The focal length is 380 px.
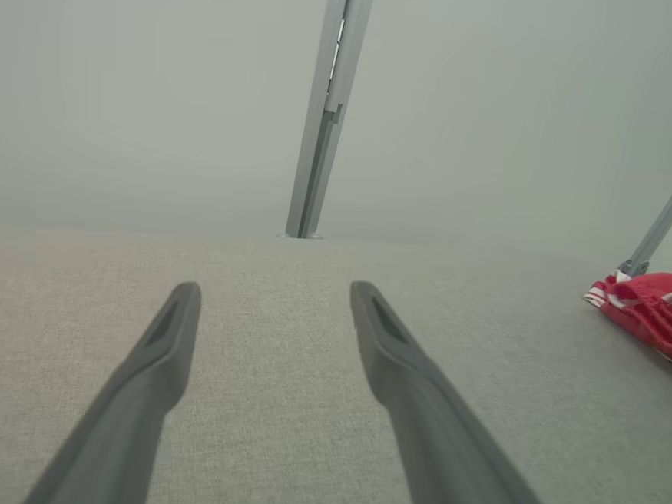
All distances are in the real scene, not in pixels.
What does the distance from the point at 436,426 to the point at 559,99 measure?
869 mm

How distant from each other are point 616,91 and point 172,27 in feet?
2.748

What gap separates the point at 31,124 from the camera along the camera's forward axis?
48.9cm

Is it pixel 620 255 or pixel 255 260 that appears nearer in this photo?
pixel 255 260

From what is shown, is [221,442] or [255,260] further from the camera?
[255,260]

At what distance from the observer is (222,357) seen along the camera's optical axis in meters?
0.251

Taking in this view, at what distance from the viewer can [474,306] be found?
39.8 cm

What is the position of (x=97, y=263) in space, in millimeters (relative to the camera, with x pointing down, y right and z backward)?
(11, -217, -320)

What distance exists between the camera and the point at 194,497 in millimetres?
174

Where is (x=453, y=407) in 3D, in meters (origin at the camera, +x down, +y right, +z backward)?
(0.027, 0.020, -0.069)

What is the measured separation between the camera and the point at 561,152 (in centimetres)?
84.1

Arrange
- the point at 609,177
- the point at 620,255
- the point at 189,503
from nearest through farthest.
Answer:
the point at 189,503
the point at 609,177
the point at 620,255

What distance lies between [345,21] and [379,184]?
0.940ft

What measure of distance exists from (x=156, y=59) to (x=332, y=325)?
46.4cm

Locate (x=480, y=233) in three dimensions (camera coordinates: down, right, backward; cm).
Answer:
(-4.0, 31.6, -89.4)

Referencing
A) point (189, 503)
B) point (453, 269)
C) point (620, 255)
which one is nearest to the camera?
point (189, 503)

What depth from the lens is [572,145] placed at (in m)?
0.839

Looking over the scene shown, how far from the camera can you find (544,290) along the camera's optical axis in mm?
485

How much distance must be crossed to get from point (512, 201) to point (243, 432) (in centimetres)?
81.5

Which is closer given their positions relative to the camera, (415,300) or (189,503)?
(189,503)

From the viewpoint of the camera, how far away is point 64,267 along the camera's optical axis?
303mm

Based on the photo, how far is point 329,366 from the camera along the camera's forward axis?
0.884 feet

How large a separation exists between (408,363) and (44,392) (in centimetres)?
22.5
